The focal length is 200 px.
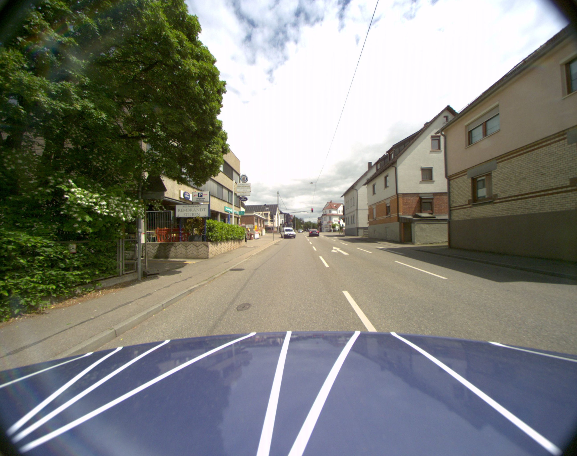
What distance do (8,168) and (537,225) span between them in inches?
608

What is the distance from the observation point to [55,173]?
434 cm

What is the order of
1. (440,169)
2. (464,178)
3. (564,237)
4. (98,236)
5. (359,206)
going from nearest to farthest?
(98,236), (564,237), (464,178), (440,169), (359,206)

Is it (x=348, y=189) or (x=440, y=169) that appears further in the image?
(x=348, y=189)

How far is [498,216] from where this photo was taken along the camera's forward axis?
9481 millimetres

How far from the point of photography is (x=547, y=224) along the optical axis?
7498 mm

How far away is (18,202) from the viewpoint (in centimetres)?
418

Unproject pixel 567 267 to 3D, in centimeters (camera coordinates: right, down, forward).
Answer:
(913, 121, 664)

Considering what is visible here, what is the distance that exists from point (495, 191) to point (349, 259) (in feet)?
24.6

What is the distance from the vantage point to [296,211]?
160ft

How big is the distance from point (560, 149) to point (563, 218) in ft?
8.06

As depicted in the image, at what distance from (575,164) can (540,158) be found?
3.58 ft

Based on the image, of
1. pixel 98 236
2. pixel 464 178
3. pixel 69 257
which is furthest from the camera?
pixel 464 178

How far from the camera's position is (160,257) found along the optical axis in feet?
34.9

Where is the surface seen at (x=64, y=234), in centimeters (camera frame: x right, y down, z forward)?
(-525, 10, 473)

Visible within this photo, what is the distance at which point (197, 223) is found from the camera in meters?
10.6

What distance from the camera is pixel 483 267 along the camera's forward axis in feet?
24.6

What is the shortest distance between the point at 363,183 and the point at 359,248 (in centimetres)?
2168

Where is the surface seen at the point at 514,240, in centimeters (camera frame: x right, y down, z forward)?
(964, 44, 869)

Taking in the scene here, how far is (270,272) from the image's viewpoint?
305 inches

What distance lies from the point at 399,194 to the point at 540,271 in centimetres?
1375

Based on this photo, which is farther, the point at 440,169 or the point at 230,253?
the point at 440,169

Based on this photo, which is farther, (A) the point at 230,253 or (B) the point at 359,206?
(B) the point at 359,206
